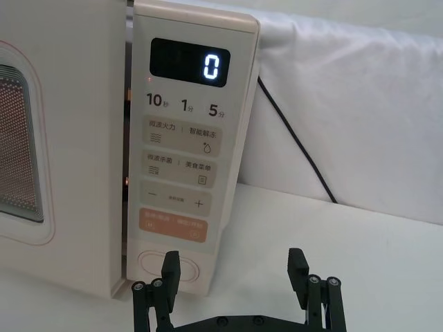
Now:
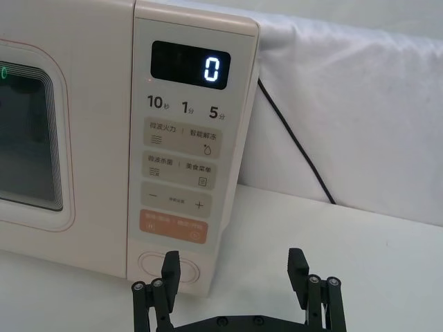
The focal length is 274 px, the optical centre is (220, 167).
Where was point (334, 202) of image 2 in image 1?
[336, 201]
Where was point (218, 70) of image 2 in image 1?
[217, 68]
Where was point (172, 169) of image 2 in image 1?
[172, 167]
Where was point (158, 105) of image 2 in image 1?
[157, 103]
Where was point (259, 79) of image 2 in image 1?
[259, 78]
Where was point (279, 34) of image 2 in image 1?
[280, 33]
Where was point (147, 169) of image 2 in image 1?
[146, 168]
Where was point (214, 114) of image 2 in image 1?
[214, 112]
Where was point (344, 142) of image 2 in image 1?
[344, 140]
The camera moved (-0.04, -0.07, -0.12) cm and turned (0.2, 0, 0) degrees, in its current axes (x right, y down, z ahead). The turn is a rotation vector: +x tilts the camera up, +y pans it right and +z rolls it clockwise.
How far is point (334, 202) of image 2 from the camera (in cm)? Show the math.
In image 1: (336, 201)
Lens distortion: small
Corrected for the turn = (336, 201) rotated by (-0.2, 0, 0) degrees = (336, 202)
Shift in x = 336 - 334 = 2 px, too small to triangulate
Depth: about 47.7 cm
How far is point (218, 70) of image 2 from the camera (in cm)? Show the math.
In image 1: (217, 68)
Lens distortion: small
Corrected for the turn = (217, 68) rotated by (-0.2, 0, 0) degrees = (217, 69)
Shift in x = 217 - 218 = -1 px, too small to triangulate
Depth: about 18.3 cm
